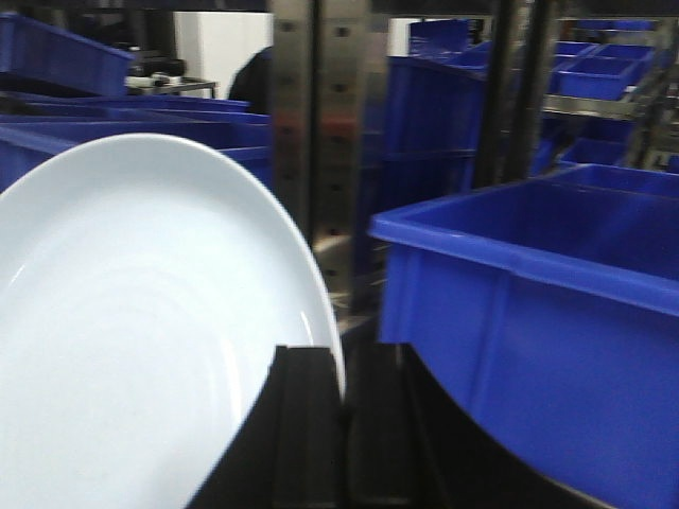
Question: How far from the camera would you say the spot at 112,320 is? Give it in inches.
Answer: Close to 7.2in.

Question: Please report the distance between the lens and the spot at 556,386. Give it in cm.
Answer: Around 34.5cm.

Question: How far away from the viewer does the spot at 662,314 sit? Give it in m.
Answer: 0.289m from the camera.

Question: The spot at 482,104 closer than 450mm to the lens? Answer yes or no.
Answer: no

